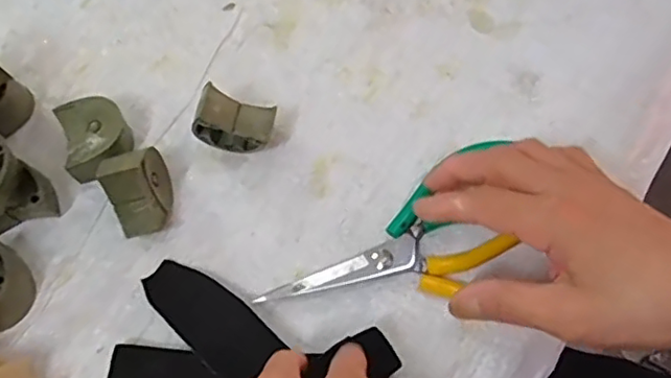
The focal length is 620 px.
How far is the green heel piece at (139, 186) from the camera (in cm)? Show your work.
Endpoints: (124, 152), (150, 233)
Actual size ≈ 5.0 cm
Size in pixels = sqrt((150 - 124)^2 + (233 - 152)^2) = 85 px
Distance from the camera = focal length * actual size / size in pixels = 620 * 5.0 / 85 = 36.5 cm
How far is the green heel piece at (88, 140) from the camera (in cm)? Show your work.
Endpoints: (76, 99), (94, 180)
Actual size ≈ 5.2 cm
Size in pixels = sqrt((94 - 76)^2 + (180 - 99)^2) = 83 px
Distance from the camera = focal length * actual size / size in pixels = 620 * 5.2 / 83 = 38.8 cm
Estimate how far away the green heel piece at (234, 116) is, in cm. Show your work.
Endpoints: (196, 108), (270, 136)
Actual size ≈ 4.8 cm
Size in pixels = sqrt((270 - 196)^2 + (136 - 108)^2) = 79 px
Distance from the camera = focal length * actual size / size in pixels = 620 * 4.8 / 79 = 37.7 cm
